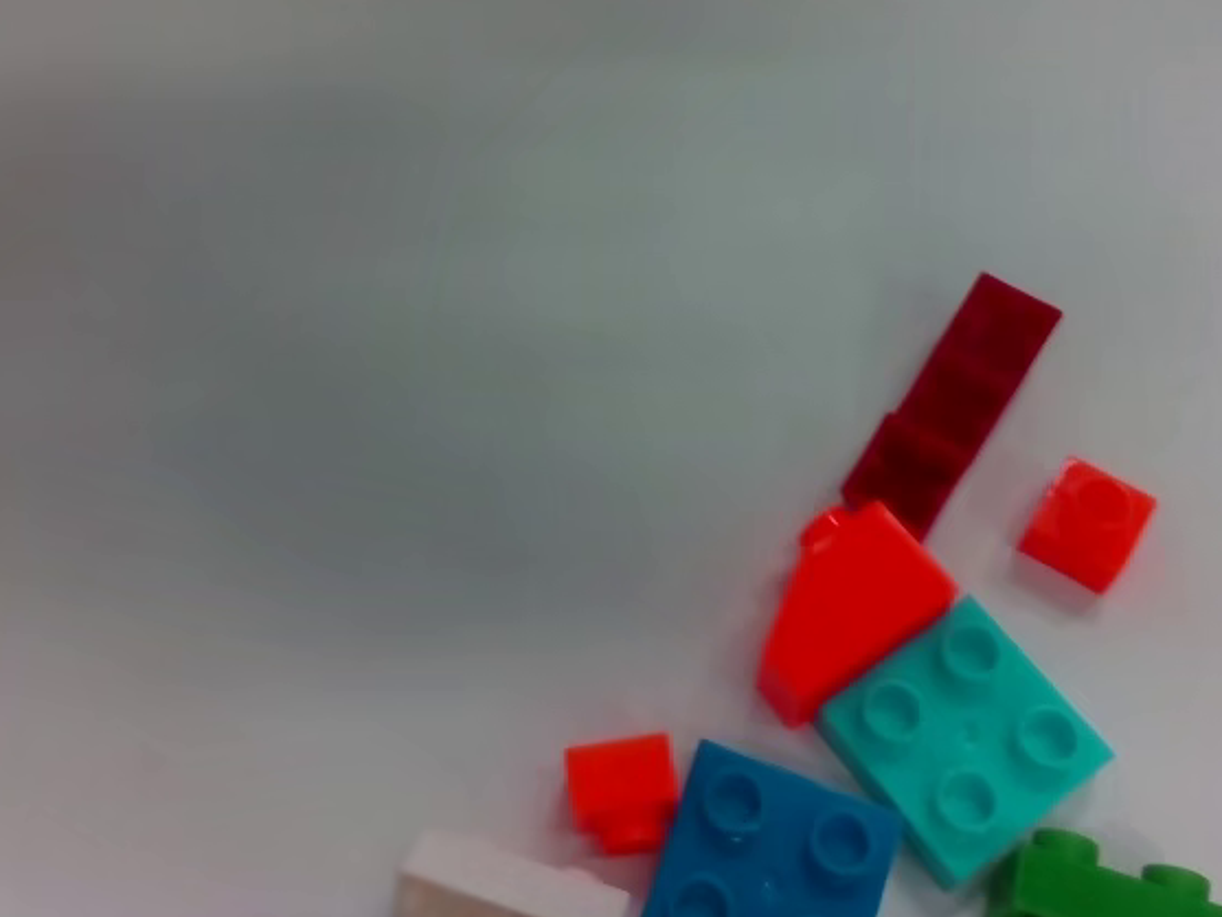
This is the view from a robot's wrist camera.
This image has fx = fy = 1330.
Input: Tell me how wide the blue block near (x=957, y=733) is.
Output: 3.1 cm
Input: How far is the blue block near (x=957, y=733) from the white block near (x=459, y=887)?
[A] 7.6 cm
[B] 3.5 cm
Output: A
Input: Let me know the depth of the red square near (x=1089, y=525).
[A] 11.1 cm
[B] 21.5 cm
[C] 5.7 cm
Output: B
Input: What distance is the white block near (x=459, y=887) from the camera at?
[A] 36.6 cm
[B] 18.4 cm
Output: B
